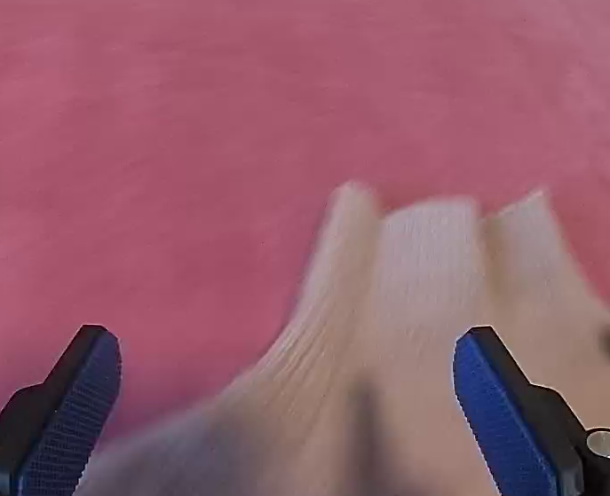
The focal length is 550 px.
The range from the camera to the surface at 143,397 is 0.130 m.
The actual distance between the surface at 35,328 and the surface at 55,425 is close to 0.058 m.
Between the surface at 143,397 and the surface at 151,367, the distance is 0.008 m.
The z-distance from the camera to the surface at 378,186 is 0.203 m.
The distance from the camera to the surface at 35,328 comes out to 0.127 m.
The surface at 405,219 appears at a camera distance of 0.198 m.
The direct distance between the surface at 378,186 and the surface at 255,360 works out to 0.087 m.
